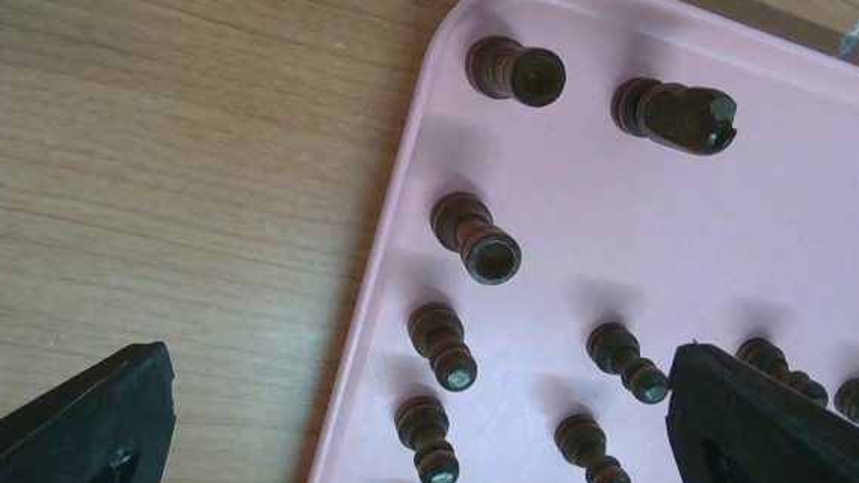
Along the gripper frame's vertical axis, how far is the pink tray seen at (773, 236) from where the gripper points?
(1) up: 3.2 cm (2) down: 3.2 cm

(2)

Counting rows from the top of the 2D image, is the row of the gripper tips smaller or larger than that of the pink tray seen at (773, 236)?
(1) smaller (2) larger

(2)

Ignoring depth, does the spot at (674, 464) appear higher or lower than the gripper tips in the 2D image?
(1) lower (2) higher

(1)

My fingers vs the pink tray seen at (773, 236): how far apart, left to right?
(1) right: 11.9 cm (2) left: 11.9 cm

(1)

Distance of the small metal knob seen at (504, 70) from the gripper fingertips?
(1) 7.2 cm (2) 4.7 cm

(1)

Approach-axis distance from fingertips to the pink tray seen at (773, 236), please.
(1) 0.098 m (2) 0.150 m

(1)

